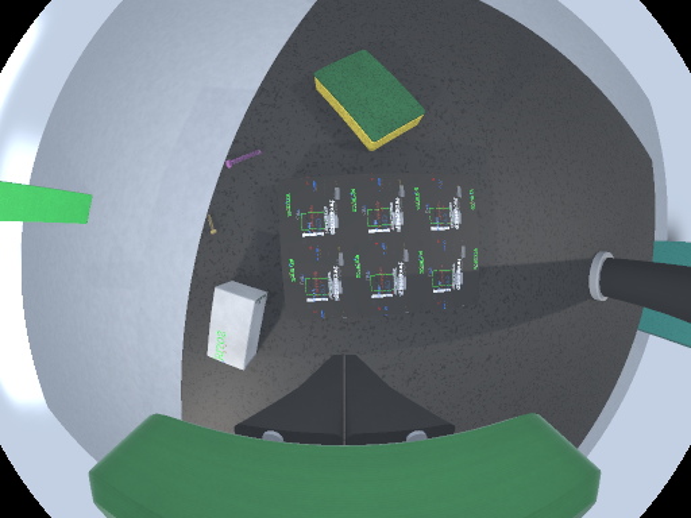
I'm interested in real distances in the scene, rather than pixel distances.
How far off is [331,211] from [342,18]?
0.324m

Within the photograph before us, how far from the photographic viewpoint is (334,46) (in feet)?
0.815

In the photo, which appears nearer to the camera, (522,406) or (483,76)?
(483,76)

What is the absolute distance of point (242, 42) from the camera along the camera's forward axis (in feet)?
3.613

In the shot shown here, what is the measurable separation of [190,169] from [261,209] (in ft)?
4.252

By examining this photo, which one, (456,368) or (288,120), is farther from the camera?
(456,368)

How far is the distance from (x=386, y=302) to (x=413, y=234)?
0.240 feet

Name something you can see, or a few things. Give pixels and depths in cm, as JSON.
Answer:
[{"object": "bolt", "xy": [242, 158], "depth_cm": 25.2}, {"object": "box", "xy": [235, 323], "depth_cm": 22.7}, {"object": "sponge", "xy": [369, 99], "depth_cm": 22.3}]

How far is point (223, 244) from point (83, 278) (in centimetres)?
228.0

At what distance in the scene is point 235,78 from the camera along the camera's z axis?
1.125m

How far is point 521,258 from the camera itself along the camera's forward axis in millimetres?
271

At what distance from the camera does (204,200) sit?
1.177 m

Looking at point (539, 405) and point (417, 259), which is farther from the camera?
point (539, 405)

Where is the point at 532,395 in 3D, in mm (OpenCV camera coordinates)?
(324, 237, 287)

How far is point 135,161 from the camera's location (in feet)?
3.762

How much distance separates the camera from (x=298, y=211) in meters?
0.231

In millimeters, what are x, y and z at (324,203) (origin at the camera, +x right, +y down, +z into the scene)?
(-20, -54, 230)

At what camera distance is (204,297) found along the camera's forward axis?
0.269 meters
